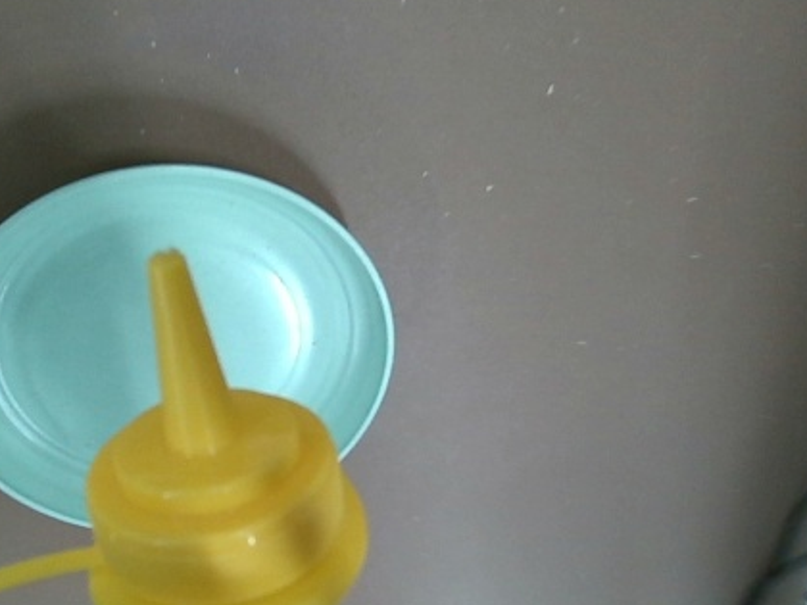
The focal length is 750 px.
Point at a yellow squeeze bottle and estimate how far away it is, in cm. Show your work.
Pixel: (225, 511)
Edges: (94, 525), (342, 596)
Size in the image = sqrt((342 - 94)**2 + (596 - 525)**2) = 258 px
True size ~ 3.8 cm
Distance = focal length * true size / size in the image = 750 * 3.8 / 258 = 11.0 cm
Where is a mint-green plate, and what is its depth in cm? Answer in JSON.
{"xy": [43, 363], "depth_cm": 32.6}
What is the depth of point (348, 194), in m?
0.32
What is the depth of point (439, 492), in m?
0.47
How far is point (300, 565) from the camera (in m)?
0.11
